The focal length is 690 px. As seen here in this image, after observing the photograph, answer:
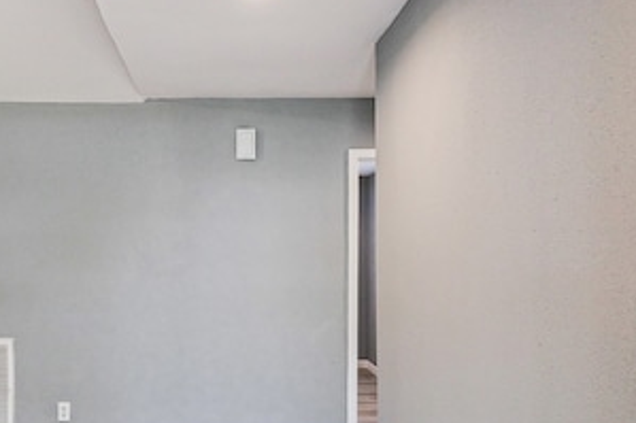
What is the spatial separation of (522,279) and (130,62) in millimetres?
2403

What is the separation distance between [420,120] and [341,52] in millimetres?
961

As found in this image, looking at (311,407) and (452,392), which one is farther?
(311,407)

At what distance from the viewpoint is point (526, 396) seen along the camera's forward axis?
172cm

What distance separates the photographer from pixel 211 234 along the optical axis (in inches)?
166

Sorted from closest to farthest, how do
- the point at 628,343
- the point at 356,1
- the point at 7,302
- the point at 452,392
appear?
the point at 628,343
the point at 452,392
the point at 356,1
the point at 7,302

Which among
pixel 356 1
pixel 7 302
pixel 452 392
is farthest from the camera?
pixel 7 302

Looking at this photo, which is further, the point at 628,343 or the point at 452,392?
the point at 452,392

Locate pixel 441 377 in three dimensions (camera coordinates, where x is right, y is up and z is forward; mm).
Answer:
(395, -552, 2325)

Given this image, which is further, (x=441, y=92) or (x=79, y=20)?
(x=79, y=20)

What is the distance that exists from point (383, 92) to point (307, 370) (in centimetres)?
190

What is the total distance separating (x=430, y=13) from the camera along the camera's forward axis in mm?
2486

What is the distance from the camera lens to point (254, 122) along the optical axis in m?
4.31

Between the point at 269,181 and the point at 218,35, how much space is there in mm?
1361

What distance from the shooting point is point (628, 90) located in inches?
53.1

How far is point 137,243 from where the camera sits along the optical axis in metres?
4.14

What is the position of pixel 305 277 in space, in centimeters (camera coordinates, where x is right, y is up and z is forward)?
(-9, -41, 427)

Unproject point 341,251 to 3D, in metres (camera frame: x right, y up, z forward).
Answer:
(0.13, -0.26, 4.33)

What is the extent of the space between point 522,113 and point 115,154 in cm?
296

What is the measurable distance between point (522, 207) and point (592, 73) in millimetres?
396

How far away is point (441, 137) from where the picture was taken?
2367 mm

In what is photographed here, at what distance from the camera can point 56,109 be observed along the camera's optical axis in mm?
4143

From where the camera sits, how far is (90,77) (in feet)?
12.8
